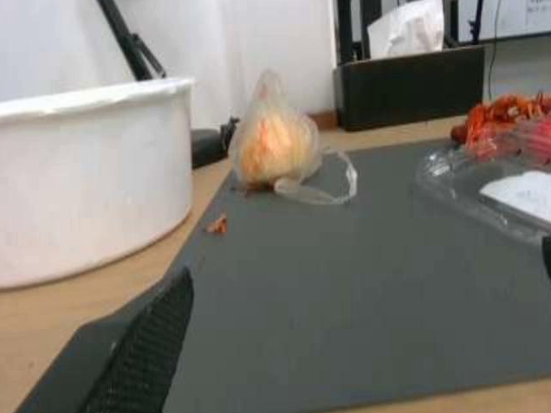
sensor-to-spot at pixel (x=258, y=44) distance (m)	0.693
depth of the spot at pixel (x=439, y=372) (m)	0.159
camera depth of the spot at pixel (x=509, y=140) (m)	0.360
the spot at pixel (x=290, y=385) or the spot at pixel (x=134, y=268) in front	spot at pixel (x=290, y=385)
the spot at pixel (x=534, y=399) depth (from camera) (m)	0.138
